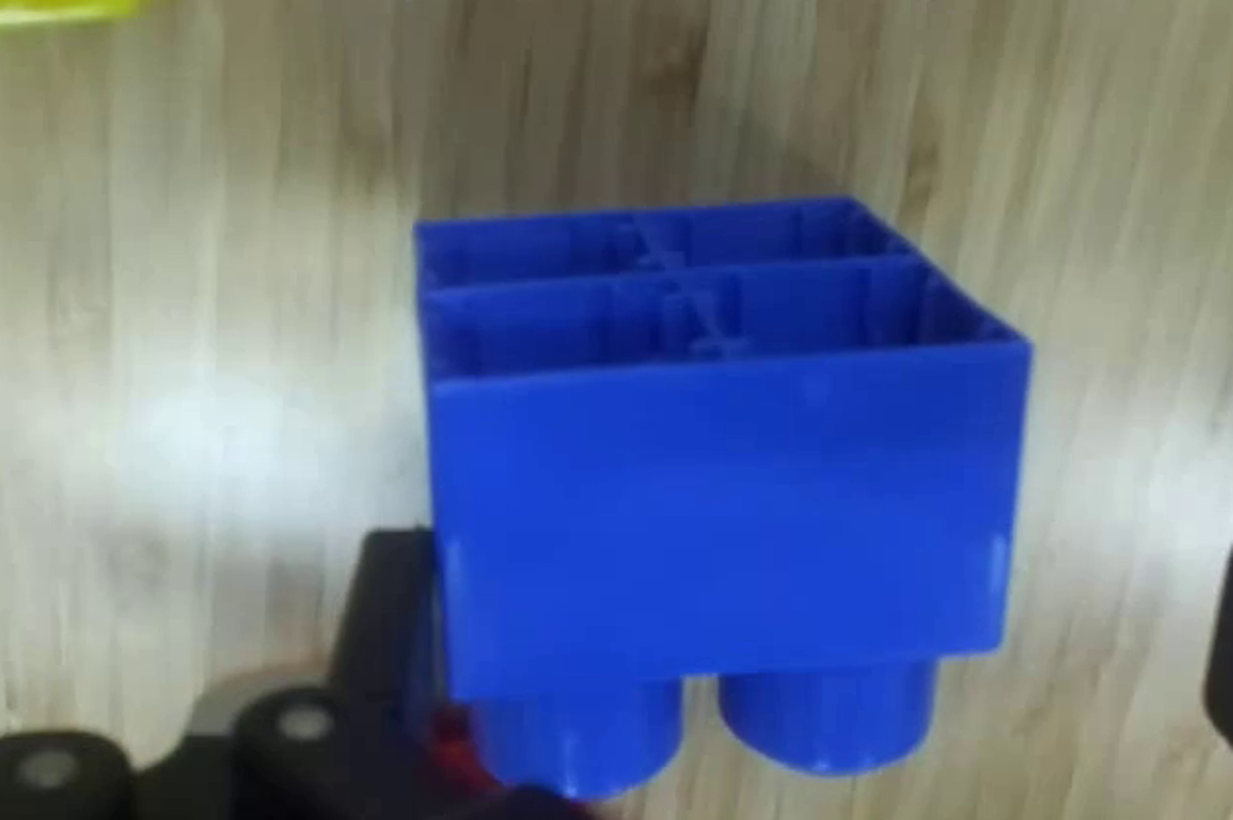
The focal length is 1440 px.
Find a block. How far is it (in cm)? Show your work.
Location: (729, 516)
Opposite edges: (435, 515), (1019, 480)
Size in pixels = √((1019 - 435)² + (515 - 480)²) = 585 px
Actual size ≈ 5.9 cm
Depth = focal length · actual size / size in pixels = 1440 · 5.9 / 585 = 14.5 cm
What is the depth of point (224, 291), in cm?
20.2
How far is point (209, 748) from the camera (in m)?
0.119
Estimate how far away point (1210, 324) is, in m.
0.218
